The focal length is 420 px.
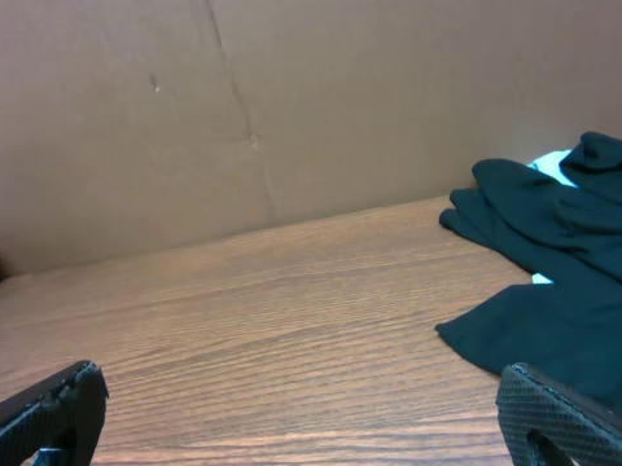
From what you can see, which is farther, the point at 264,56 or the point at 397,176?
the point at 397,176

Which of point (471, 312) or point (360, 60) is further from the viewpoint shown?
point (360, 60)

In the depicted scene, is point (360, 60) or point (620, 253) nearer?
point (620, 253)

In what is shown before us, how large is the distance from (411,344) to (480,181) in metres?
0.274

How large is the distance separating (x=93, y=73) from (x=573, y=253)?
0.594 metres

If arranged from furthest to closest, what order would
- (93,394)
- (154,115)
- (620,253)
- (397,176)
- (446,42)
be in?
(397,176) → (154,115) → (446,42) → (620,253) → (93,394)

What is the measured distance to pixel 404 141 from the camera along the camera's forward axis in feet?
1.947

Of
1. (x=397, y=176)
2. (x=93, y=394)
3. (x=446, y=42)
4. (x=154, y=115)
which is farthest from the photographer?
(x=397, y=176)

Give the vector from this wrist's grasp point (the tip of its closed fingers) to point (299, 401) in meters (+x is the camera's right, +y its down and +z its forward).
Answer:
(-0.006, 0.100, 0.240)

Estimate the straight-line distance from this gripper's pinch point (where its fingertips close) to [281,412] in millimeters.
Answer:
258

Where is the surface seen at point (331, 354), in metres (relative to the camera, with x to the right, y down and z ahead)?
(0.018, 0.108, 0.375)

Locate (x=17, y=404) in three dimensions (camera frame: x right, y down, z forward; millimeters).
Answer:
(-49, 29, 69)

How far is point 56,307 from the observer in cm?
57.3

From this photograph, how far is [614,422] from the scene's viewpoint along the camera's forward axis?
0.066m

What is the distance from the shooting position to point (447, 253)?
47.9cm

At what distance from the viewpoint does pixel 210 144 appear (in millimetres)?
594

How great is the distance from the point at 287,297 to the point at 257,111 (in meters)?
0.261

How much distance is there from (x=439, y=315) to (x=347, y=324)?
8.6 centimetres

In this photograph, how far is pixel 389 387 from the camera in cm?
32.7

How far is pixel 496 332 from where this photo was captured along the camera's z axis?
0.343 m

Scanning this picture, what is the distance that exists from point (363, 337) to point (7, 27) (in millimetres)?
572

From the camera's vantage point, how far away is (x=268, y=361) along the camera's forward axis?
15.14 inches

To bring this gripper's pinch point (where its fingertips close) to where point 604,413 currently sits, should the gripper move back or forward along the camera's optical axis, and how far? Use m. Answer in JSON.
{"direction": "back", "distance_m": 0.026}

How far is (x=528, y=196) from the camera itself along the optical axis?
49.7 centimetres

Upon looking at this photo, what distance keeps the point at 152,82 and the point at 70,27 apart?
114 millimetres

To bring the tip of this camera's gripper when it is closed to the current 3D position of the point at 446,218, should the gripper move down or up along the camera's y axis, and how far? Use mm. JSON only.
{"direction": "up", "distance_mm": 53}

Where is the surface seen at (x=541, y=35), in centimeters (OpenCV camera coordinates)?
(28.7, -24.7, 52.6)
